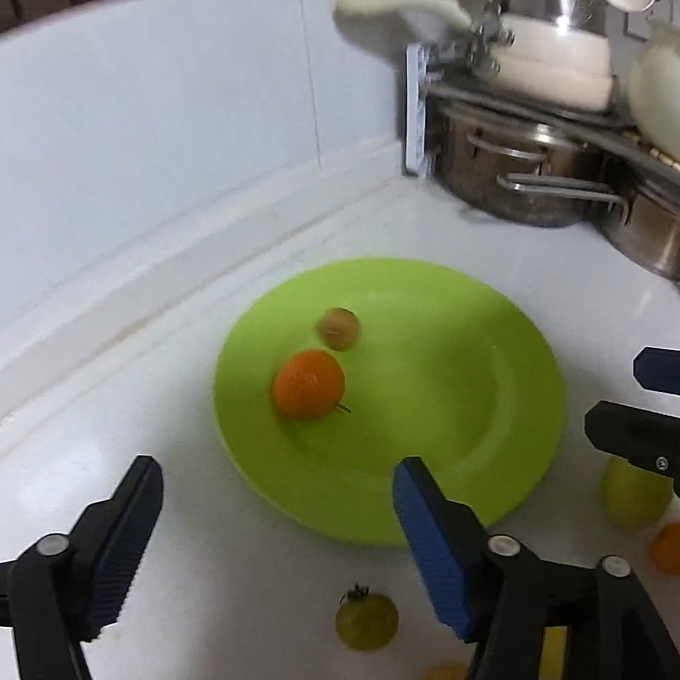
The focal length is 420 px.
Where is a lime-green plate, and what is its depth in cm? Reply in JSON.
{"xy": [452, 439], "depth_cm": 22.0}
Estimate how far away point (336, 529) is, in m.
0.183
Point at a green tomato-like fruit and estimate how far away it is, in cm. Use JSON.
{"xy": [367, 621], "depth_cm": 14.6}
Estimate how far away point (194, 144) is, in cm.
28.8
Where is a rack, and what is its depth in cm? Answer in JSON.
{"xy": [589, 123], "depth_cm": 25.5}
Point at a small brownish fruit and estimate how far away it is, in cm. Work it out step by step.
Location: (340, 327)
Opposite edges: (324, 314), (355, 345)
Size in pixels = √((355 − 324)² + (345 − 314)²) = 44 px
Physical size ≈ 2.9 cm
Distance = focal length × physical size ÷ size in pixels = 420 × 2.9 ÷ 44 = 27.7 cm
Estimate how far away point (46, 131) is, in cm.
20.8
